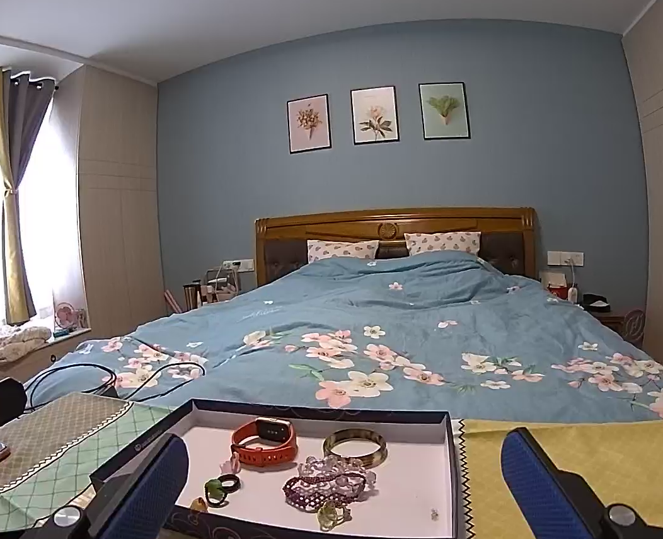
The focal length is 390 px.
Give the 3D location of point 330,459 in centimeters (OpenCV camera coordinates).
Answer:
(-0.2, 17.0, 31.8)

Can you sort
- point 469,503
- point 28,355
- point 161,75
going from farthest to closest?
point 161,75, point 28,355, point 469,503

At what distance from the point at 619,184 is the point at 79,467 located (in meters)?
2.845

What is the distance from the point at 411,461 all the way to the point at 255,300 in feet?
4.816

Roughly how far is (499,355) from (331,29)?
2.536m

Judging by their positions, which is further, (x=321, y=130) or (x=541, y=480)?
(x=321, y=130)

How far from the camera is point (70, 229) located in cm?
221.9

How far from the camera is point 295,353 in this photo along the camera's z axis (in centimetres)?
80.1

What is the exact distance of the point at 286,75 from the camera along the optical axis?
2581 mm

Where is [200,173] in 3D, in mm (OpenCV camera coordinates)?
(-1009, -768, 2844)

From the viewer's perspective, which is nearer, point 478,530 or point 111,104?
point 478,530

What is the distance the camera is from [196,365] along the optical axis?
98.2cm

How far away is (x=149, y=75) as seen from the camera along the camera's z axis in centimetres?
269.2

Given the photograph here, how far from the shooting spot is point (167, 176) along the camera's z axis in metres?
2.942

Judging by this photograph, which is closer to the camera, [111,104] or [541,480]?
[541,480]

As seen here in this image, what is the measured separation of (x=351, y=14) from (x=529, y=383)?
252.8 cm

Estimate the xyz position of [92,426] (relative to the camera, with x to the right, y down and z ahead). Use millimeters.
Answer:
(-320, 193, 410)

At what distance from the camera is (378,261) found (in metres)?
2.150

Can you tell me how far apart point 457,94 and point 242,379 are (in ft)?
7.547

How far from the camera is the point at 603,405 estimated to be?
1.723 feet

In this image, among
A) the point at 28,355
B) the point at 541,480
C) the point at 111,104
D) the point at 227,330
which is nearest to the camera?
the point at 541,480

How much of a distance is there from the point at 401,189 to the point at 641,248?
1.693 meters

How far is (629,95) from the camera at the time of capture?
6.178ft
